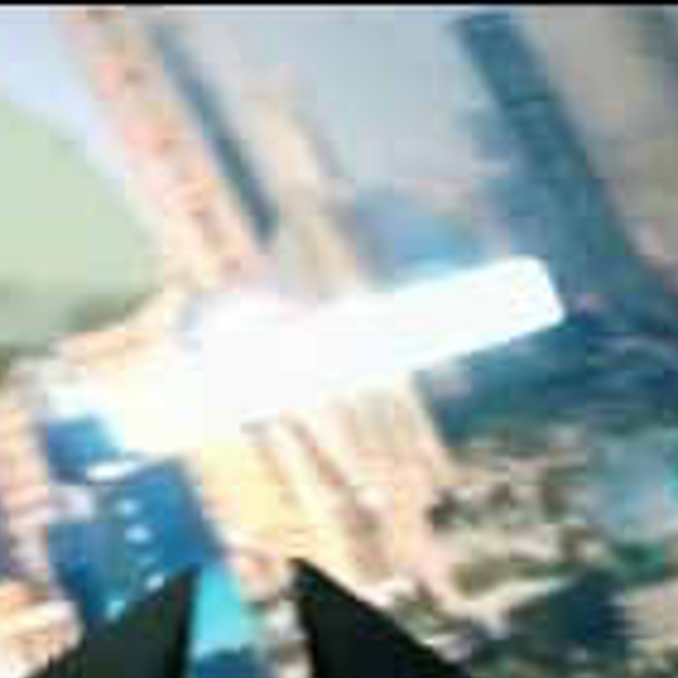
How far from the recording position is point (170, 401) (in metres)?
0.488

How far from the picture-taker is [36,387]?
0.472 meters

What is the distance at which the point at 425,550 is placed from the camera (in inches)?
19.75

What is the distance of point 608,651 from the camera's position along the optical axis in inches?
20.13

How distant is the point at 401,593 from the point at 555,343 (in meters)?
0.139

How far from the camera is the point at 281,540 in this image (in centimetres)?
48.6

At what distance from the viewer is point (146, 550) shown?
1.538 feet

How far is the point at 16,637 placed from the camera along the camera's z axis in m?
0.445

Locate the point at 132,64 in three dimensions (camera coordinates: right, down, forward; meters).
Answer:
(-0.092, -0.122, 0.519)

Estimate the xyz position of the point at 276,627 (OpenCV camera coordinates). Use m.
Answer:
(-0.026, 0.120, 0.475)

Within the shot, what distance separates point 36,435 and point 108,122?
143 millimetres

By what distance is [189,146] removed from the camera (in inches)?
20.39

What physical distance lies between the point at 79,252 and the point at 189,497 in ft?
0.372

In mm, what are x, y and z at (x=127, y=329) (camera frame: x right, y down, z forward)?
(-90, -4, 489)

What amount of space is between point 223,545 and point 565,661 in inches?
6.25

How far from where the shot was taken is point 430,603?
1.626 feet
